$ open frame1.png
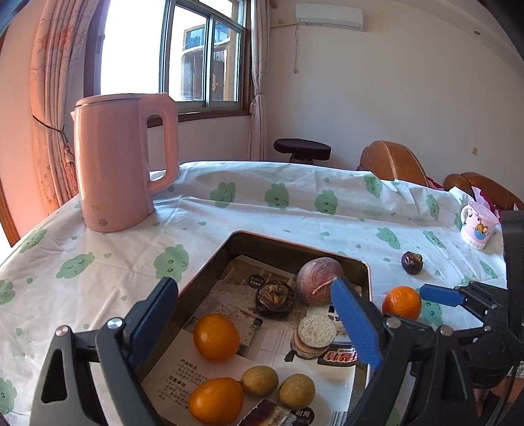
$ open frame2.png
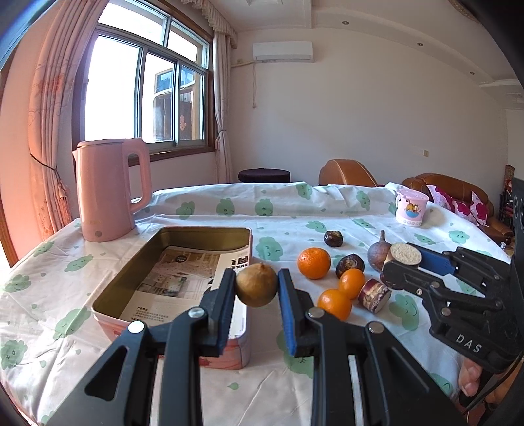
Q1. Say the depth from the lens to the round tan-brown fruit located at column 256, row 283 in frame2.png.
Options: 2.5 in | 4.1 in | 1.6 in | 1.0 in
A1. 4.1 in

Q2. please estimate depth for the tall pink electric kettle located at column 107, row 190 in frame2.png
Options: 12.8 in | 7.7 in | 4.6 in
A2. 12.8 in

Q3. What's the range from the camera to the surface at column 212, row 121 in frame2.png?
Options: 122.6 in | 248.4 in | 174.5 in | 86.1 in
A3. 86.1 in

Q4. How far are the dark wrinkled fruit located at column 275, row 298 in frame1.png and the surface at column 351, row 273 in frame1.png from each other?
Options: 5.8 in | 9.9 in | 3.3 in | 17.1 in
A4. 3.3 in

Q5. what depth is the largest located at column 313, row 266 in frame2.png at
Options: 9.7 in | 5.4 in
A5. 9.7 in

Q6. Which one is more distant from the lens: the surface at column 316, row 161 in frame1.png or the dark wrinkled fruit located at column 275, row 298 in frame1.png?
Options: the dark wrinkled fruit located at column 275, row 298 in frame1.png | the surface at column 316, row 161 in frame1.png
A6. the surface at column 316, row 161 in frame1.png

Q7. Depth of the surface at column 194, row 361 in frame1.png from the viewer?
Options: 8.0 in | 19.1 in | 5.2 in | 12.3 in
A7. 5.2 in

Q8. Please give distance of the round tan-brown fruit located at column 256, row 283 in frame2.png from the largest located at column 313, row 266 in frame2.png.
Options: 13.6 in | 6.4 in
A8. 6.4 in

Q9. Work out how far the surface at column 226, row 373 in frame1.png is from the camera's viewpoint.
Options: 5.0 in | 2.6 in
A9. 5.0 in

